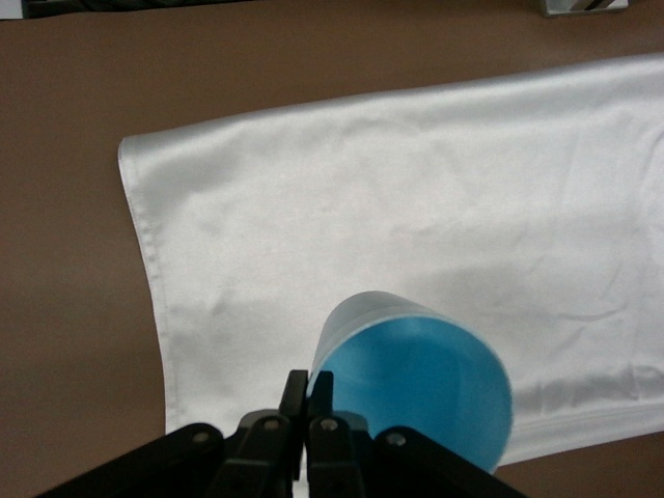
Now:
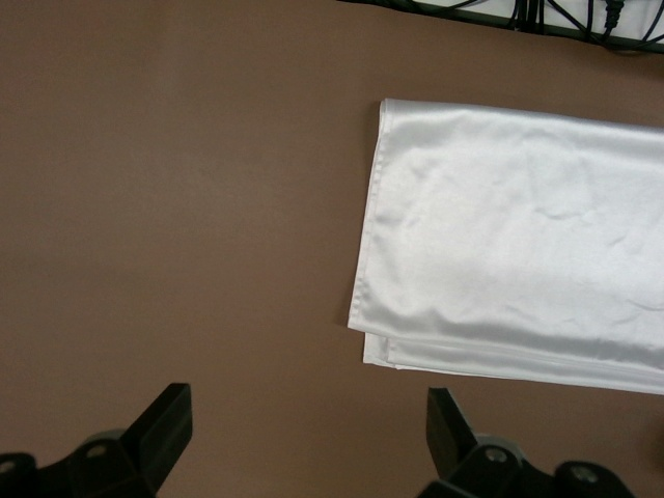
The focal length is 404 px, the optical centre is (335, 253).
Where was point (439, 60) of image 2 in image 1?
[196, 64]
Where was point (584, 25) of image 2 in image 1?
out of view
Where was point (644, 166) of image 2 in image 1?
[520, 128]
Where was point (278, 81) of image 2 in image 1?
out of view
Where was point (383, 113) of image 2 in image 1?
[121, 160]
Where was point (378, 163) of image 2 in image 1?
[143, 232]
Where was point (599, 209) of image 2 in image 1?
[479, 202]
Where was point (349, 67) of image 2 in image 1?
[70, 109]
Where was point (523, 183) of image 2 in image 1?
[364, 197]
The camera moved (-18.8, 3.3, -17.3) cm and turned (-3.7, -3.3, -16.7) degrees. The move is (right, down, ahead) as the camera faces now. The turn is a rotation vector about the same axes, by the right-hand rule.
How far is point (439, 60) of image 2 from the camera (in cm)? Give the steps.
Match in image 1: (196, 64)
Lens distortion: small
With the camera's turn undone = (196, 64) rotated by (3.7, 3.3, 16.7) degrees = (282, 5)
Disparity in x = 282 - 439 = -157 px
Pixels from centre = 282 - 335 = -53 px
Depth = (focal length * move right - pixels from centre * move ahead) / disparity = (404 * (-18.8) - (-53) * (-17.3)) / (-157) = (-7595.2 - 916.9) / (-157) = -8512.1 / (-157) = 54.2 cm
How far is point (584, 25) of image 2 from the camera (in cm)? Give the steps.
Match in image 1: out of view, so can't triangulate
Estimated depth ≈ 53.8 cm
